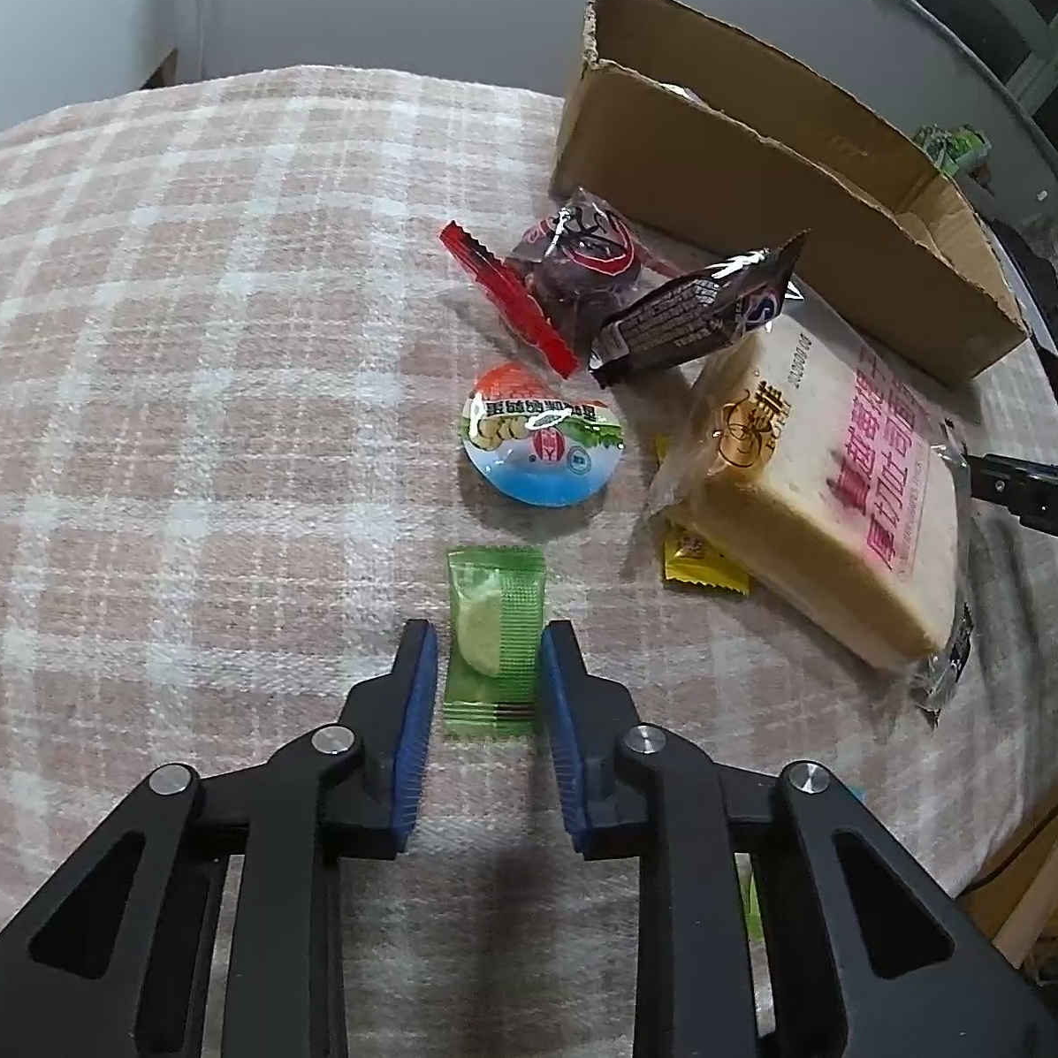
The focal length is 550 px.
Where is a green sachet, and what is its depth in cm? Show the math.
Pixel: (497, 585)
Opposite edges: (491, 736), (496, 547)
Apparent size = √((496 - 491)² + (736 - 547)²) = 189 px
Actual size ≈ 4.6 cm
Distance from the camera = focal length × actual size / apparent size = 550 × 4.6 / 189 = 13.4 cm
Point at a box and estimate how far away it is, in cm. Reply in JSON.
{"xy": [772, 154], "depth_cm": 14.1}
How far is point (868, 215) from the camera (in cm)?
14.7
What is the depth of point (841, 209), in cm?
15.0
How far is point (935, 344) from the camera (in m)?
0.192
